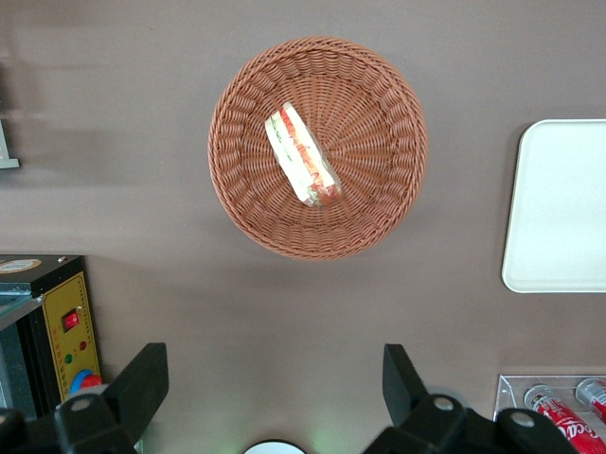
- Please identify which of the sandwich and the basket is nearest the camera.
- The sandwich
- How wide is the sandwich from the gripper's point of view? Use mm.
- ~51 millimeters
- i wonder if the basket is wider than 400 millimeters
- No
